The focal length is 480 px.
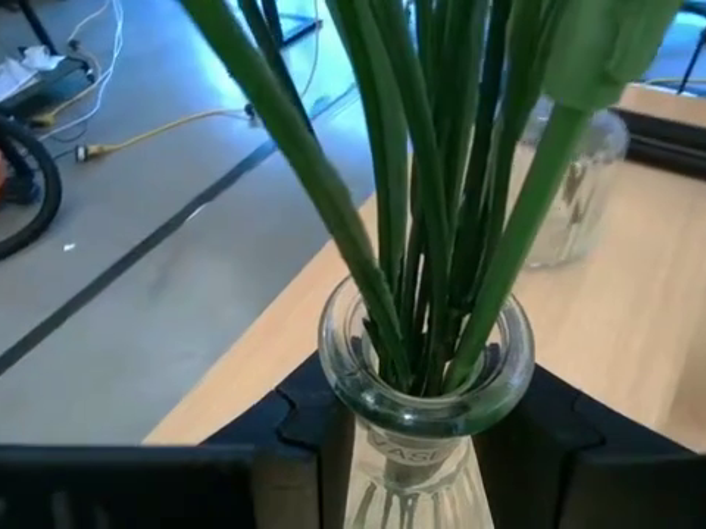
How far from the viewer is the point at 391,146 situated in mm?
67

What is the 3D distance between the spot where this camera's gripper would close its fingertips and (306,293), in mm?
174

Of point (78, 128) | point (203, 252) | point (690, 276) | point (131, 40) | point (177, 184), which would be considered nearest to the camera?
point (690, 276)

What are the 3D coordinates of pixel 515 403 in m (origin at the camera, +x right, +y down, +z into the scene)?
(0.025, 0.021, 0.071)

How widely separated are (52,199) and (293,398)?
214.3cm

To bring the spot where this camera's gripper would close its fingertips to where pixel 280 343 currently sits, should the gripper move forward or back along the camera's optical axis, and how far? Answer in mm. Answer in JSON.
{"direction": "forward", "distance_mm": 149}

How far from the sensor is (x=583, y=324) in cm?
24.9

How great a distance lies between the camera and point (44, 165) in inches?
72.29

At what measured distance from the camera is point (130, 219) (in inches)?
72.40

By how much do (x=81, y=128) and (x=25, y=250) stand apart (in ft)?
2.74

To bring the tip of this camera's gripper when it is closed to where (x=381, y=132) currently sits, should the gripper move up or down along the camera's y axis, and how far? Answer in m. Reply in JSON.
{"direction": "up", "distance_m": 0.038}

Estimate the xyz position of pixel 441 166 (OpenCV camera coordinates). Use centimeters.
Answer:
(1.3, -1.4, 7.0)

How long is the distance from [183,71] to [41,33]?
0.78 metres

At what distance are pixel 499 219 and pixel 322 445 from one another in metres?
0.04

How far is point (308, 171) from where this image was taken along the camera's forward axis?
6.2 centimetres

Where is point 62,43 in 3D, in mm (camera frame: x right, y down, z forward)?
(-1746, -1330, 2840)

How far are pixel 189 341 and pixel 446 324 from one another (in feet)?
4.86

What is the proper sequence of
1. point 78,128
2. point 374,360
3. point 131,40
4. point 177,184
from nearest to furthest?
point 374,360 < point 177,184 < point 78,128 < point 131,40

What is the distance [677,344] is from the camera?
0.24 meters

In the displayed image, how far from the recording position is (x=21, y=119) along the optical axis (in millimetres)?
2291

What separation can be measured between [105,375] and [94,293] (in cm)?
35.1

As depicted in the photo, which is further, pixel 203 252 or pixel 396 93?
pixel 203 252

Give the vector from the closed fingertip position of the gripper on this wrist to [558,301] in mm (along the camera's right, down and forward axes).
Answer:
(102, 1, 150)

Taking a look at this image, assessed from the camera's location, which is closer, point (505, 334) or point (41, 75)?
point (505, 334)

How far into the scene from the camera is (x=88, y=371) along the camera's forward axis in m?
1.40

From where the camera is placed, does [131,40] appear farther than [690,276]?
Yes

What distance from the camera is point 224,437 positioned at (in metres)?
0.06
